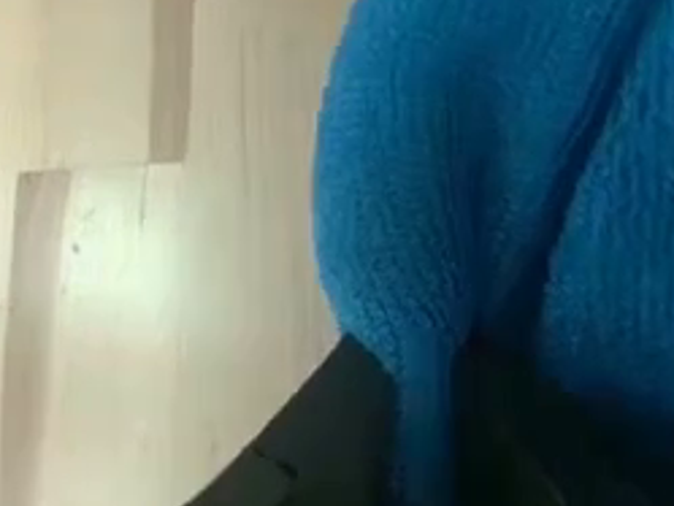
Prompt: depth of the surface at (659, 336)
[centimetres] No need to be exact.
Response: 10

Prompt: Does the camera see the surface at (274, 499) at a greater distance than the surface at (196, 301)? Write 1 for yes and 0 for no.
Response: 0

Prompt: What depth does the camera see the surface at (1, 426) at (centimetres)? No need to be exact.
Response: 17

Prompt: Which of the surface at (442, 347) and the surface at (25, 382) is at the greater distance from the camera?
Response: surface at (25, 382)

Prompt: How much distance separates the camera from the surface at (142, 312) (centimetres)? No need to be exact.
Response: 15

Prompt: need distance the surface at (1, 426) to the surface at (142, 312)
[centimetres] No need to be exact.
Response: 4

